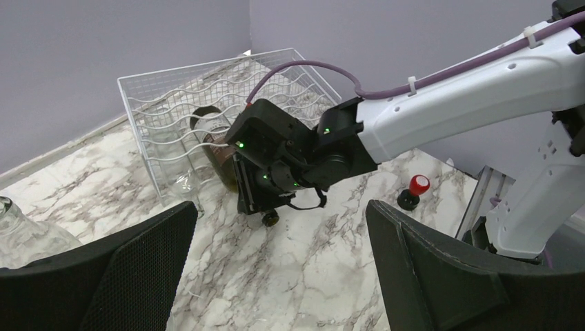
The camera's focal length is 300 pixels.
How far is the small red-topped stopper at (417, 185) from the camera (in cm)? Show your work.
Real span: about 4.1 cm
Edges: (410, 193), (426, 177)
Apparent span = sqrt((426 - 410)^2 + (193 - 177)^2) = 23 px
Distance = focal length * real span / apparent span = 300 * 4.1 / 23 = 53.5 cm
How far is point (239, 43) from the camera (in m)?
0.896
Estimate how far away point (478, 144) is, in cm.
69.4
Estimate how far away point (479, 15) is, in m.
0.543
